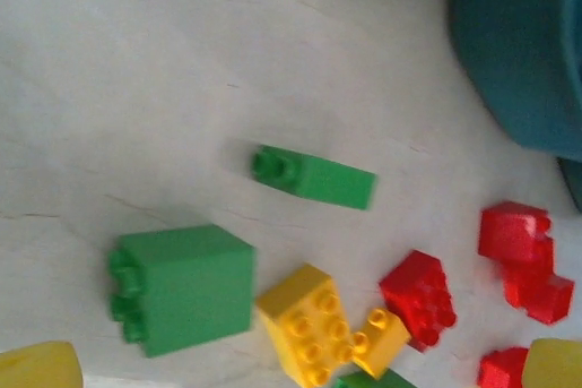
Moving the chunky green brick at pixel column 184, row 279 only sideways to close the gap with the yellow brick at pixel column 302, row 313, does it go left or right?
A. left
B. right
B. right
Suppose a sheet of paper hides the photo's right half. Would most of the chunky green brick at pixel column 184, row 279 be hidden?
A. no
B. yes
A. no
